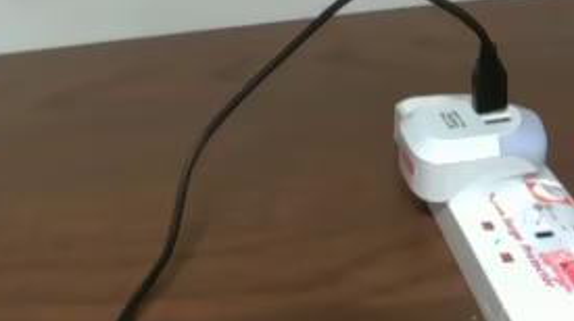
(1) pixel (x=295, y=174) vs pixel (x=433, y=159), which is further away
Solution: Pixel (x=295, y=174)
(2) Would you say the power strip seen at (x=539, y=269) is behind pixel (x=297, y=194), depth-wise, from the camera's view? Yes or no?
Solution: No
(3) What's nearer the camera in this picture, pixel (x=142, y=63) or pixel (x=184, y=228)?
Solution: Pixel (x=184, y=228)
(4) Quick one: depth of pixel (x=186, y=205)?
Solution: Roughly 40.3 centimetres
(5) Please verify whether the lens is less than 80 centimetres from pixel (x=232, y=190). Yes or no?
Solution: Yes
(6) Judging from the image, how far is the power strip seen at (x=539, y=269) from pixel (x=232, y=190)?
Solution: Roughly 17.9 centimetres
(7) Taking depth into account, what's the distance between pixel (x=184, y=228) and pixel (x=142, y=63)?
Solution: Roughly 22.8 centimetres
